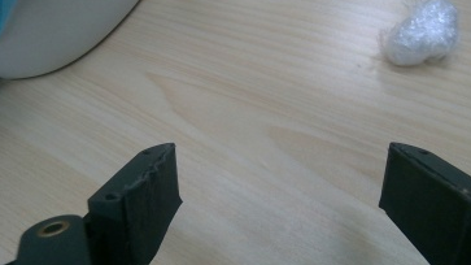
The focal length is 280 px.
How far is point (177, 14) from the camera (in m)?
0.206
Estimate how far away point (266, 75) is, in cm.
17.1
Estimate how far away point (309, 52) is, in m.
0.179
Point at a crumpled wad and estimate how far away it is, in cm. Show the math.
Pixel: (422, 31)
Opposite edges: (399, 65), (448, 1)
Span in the image = √((448 − 399)² + (65 − 1)²) = 81 px
Real span ≈ 4.8 cm
Depth = focal length × real span ÷ span in the image = 280 × 4.8 ÷ 81 = 16.6 cm
